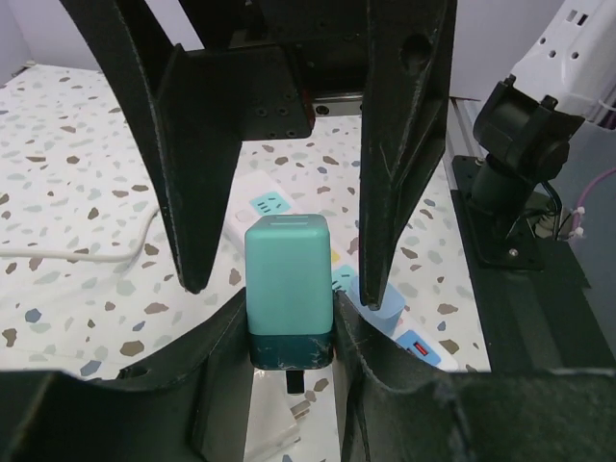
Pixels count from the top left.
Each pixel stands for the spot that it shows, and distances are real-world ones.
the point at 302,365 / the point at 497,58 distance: 68 centimeters
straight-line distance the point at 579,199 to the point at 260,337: 53 centimeters
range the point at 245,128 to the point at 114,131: 45 centimeters
